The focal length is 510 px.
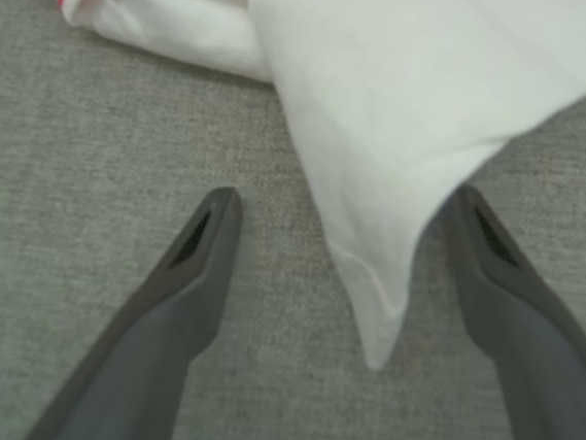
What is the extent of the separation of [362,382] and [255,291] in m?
0.026

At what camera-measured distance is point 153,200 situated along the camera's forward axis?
0.109 m

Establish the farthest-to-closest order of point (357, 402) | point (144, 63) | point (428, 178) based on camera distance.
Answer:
point (144, 63)
point (357, 402)
point (428, 178)

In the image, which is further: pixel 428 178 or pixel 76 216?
pixel 76 216

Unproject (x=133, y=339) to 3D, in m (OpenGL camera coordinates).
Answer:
(-0.022, -0.017, -0.075)

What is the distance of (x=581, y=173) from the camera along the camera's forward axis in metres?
0.102

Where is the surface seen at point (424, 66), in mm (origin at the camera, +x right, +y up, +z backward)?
(20, 23, -74)

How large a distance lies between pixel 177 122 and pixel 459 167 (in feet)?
0.229

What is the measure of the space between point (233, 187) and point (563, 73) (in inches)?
2.59

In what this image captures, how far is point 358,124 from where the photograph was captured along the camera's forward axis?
73mm

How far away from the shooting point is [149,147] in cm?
11.3

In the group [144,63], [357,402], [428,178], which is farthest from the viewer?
[144,63]

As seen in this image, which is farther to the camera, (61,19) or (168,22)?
(61,19)

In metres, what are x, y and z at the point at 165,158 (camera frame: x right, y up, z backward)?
(-0.028, 0.013, -0.112)

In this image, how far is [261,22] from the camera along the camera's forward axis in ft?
0.318

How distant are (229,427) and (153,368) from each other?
0.094 feet

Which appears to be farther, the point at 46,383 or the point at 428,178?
the point at 46,383

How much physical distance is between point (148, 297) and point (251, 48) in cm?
5.5

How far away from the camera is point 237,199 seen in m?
0.105

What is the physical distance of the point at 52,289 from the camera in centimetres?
10.6

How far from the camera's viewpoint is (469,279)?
8.6 centimetres

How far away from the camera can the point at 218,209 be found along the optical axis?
100 mm

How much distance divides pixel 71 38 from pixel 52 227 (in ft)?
0.162
